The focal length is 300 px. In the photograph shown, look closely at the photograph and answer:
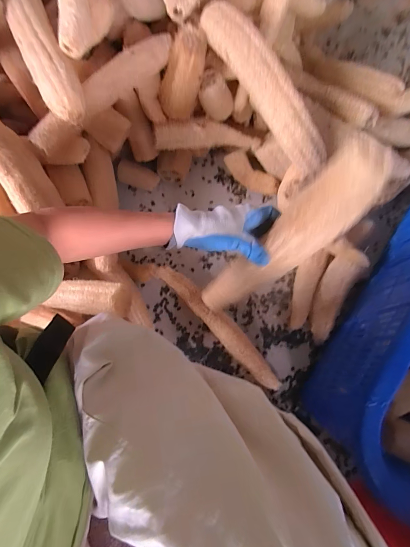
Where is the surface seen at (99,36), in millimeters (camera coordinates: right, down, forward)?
(-236, -518, 652)

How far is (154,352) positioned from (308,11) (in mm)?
950

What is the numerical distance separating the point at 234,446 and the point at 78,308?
1.283 ft

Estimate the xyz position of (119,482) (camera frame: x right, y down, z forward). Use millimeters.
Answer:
(-80, 193, 262)

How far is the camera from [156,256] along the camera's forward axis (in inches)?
32.30

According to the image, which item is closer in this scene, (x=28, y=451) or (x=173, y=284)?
(x=28, y=451)

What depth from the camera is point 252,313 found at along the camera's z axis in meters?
0.79

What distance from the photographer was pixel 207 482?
25.7 cm

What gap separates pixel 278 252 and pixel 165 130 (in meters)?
0.48

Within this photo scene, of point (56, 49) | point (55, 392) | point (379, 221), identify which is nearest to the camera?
point (55, 392)

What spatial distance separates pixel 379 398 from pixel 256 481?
0.668 ft

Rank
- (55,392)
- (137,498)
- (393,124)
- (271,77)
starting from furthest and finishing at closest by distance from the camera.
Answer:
1. (393,124)
2. (271,77)
3. (55,392)
4. (137,498)

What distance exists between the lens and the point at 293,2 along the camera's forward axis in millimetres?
760

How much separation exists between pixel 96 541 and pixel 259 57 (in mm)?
894

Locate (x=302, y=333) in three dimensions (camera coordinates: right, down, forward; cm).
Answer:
(25.0, 16.0, 78.6)

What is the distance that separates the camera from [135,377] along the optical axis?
13.64 inches

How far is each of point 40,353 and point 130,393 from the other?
4.46 inches

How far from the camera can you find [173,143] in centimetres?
75.2

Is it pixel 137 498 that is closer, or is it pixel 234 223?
pixel 137 498

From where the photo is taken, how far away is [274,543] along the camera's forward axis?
225mm

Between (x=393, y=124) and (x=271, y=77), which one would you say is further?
(x=393, y=124)

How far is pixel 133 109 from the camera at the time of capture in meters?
0.70

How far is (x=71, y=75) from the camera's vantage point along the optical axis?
51.6 cm
